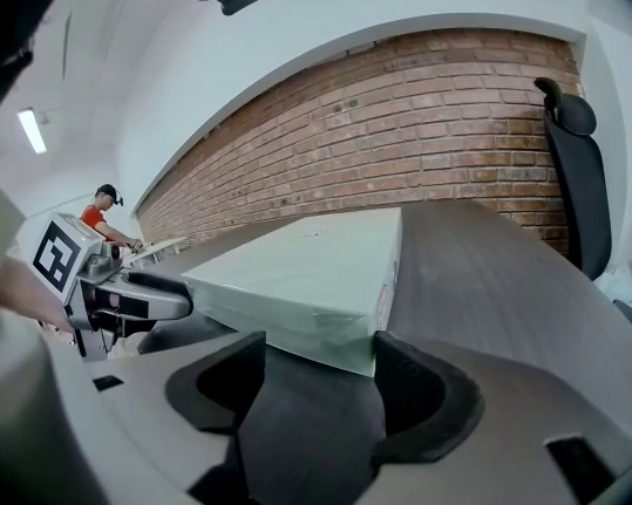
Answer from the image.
[INFO] depth at the pack @ (310, 278): 12.1 cm.
[INFO] depth at the surface at (280, 129): 76.4 cm.
[INFO] the surface at (196, 176) z distance from camera: 121.2 cm.
[INFO] depth of the surface at (328, 120): 65.2 cm.
[INFO] est. distance the pack @ (310, 278) to the surface at (422, 188): 70.1 cm.
[INFO] the surface at (422, 188) depth from viewpoint: 60.8 cm.
[INFO] the surface at (407, 368) distance from viewpoint: 5.8 cm.
